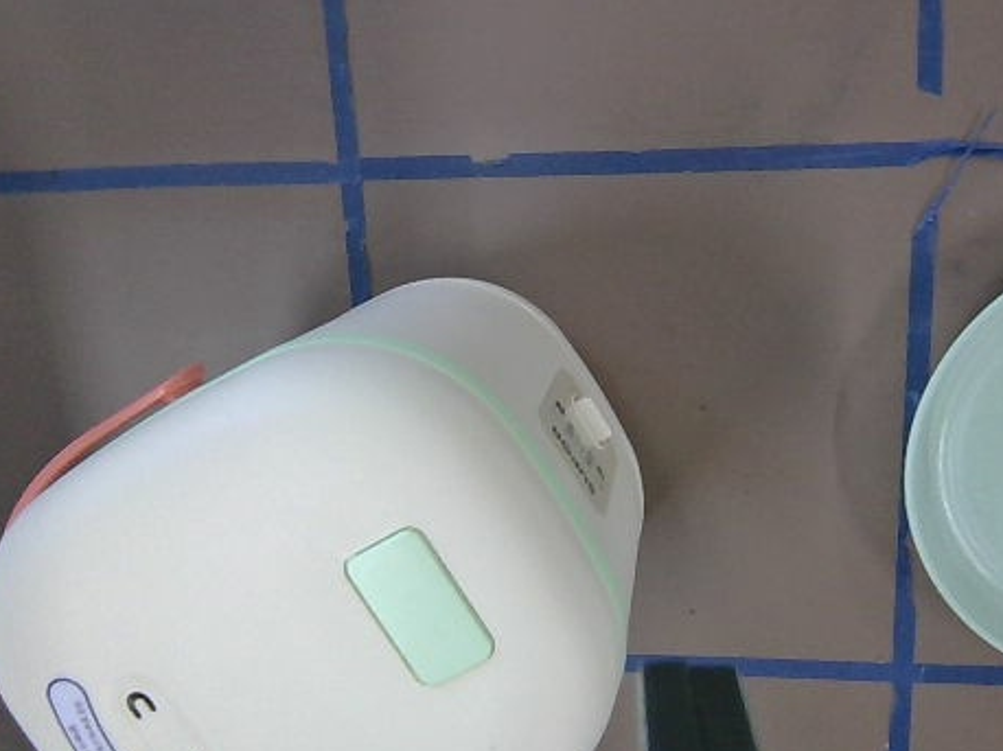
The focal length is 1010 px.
the green button located at (401, 579) max extent	44 mm
which farther the small white switch located at (592, 428) or the green button located at (401, 579)	the small white switch
